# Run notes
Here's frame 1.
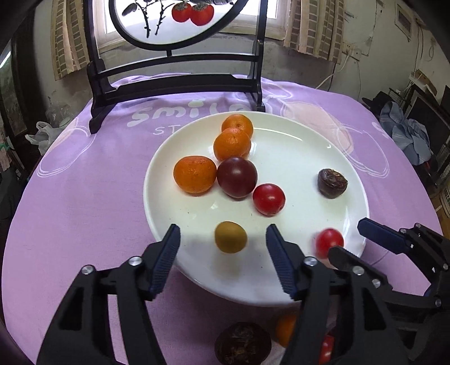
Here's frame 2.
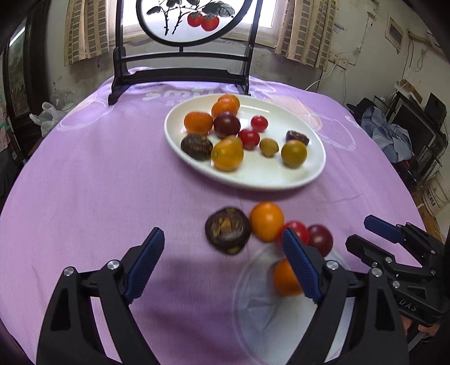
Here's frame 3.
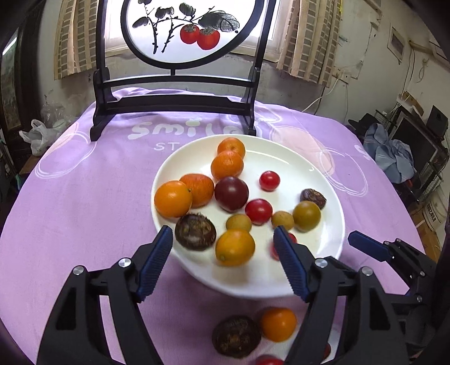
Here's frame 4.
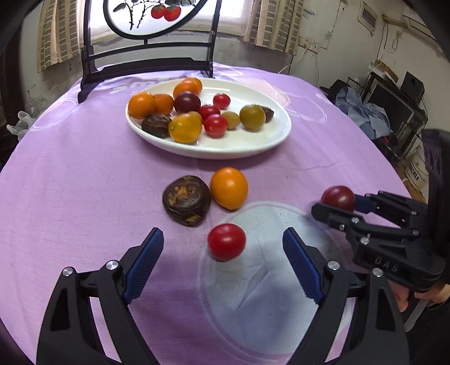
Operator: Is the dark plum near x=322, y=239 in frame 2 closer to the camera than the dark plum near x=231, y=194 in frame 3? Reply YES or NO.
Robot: YES
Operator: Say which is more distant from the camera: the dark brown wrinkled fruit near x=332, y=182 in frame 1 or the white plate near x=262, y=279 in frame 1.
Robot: dark brown wrinkled fruit
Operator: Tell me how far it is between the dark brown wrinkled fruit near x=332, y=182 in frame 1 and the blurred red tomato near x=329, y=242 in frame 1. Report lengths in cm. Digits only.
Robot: 7.8
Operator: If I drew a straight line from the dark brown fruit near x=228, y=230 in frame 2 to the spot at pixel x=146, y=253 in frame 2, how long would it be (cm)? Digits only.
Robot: 8.2
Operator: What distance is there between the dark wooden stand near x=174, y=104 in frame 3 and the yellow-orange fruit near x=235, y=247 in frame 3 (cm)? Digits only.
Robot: 32.4
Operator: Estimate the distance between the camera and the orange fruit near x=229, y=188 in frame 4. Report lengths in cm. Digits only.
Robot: 15.1
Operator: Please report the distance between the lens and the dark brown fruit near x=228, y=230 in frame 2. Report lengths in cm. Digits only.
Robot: 15.1
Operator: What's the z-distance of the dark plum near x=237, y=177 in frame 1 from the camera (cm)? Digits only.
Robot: 16.1
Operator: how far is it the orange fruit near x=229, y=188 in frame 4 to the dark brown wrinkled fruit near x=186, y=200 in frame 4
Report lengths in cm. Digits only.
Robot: 3.9
